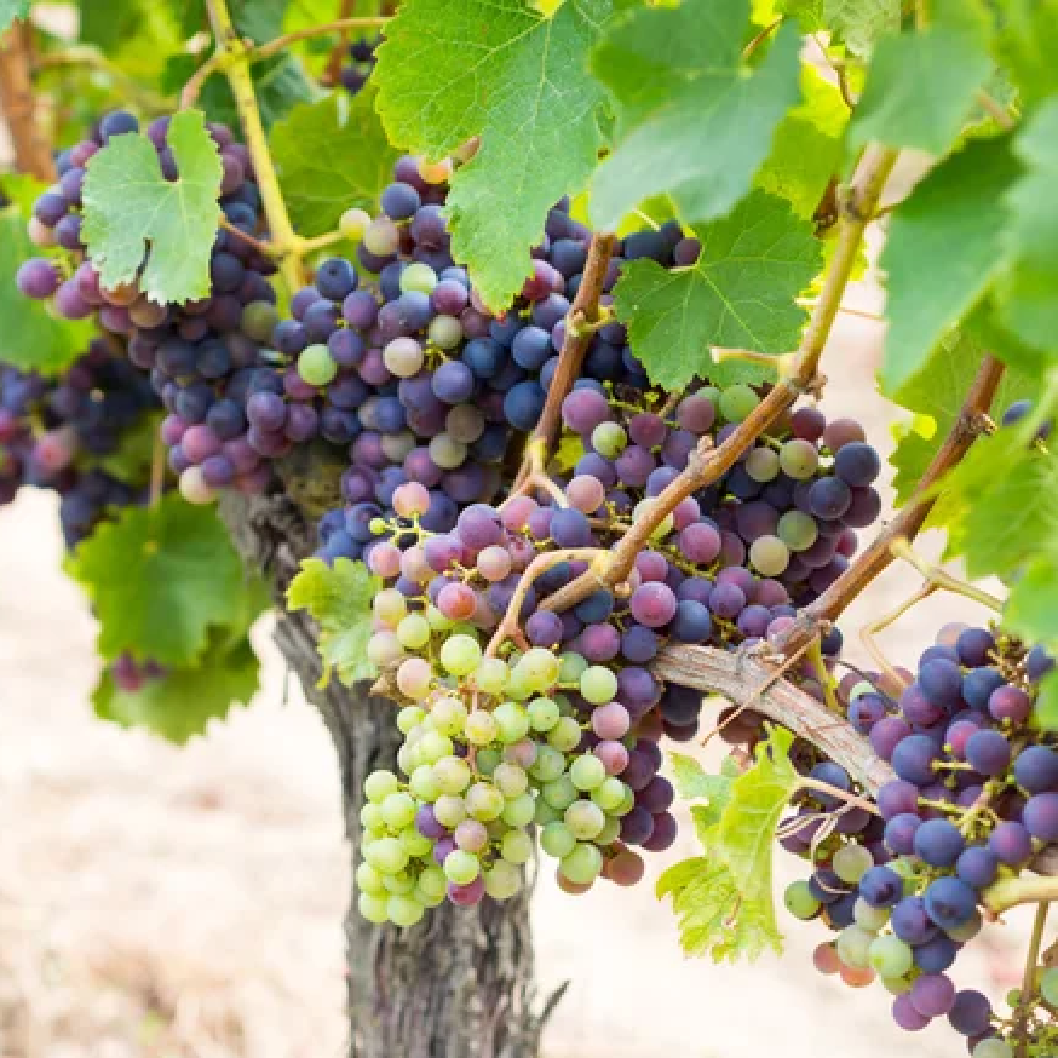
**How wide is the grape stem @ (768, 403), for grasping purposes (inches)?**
0.3 in

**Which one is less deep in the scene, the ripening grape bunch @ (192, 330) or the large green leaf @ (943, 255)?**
the large green leaf

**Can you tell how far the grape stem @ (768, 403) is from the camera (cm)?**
70.1 cm

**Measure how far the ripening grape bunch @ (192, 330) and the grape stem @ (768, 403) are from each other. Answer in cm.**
29.0 cm

